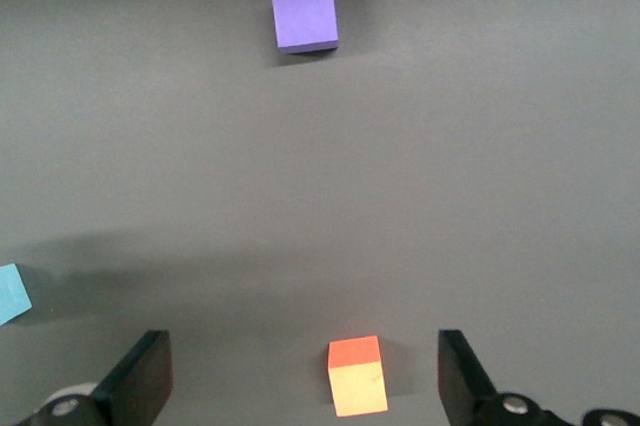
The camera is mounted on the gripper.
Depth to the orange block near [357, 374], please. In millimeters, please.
Roughly 515mm from the viewpoint.
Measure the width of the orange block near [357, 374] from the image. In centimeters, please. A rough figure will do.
6cm
